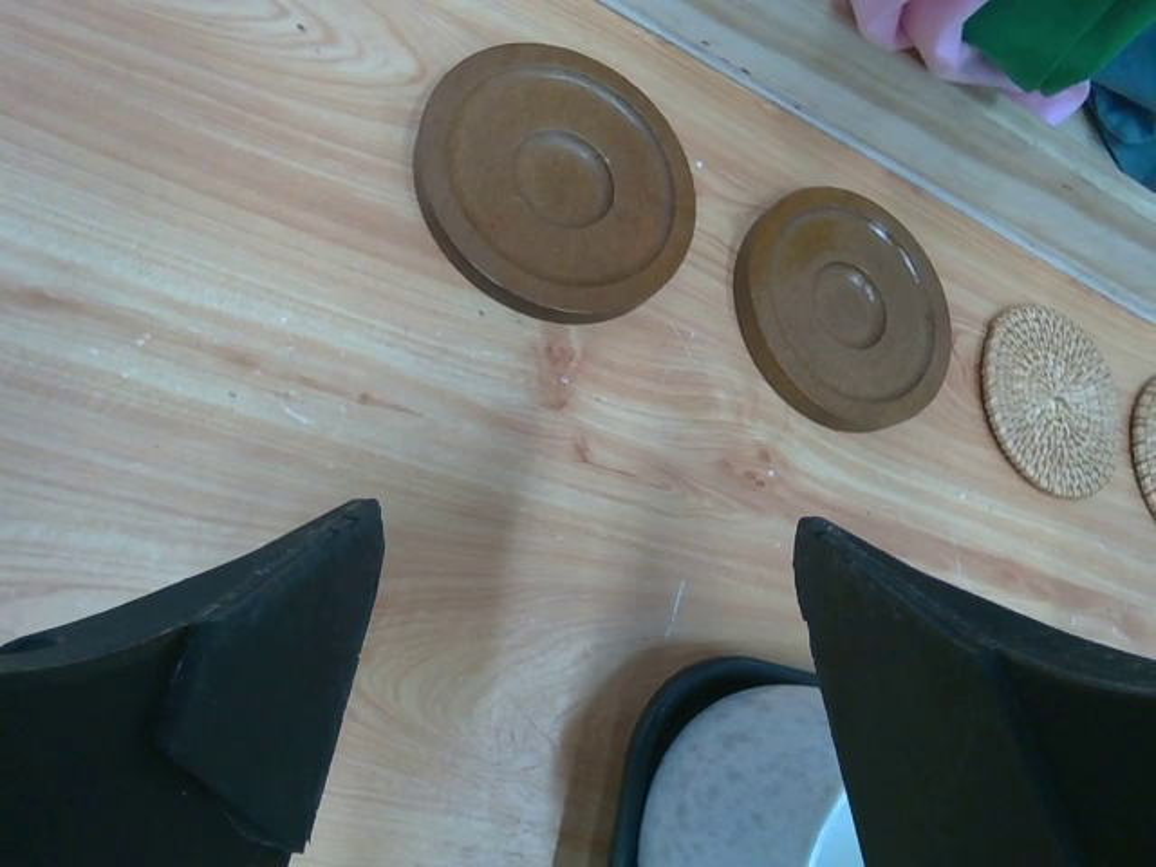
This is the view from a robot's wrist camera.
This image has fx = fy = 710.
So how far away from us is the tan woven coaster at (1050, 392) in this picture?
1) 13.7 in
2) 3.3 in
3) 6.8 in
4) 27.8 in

1) 13.7 in

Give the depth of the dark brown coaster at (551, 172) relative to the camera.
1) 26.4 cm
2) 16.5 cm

1) 26.4 cm

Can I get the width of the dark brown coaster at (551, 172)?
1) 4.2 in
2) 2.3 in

1) 4.2 in

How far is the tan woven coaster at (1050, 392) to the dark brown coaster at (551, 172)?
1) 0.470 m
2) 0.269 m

2) 0.269 m

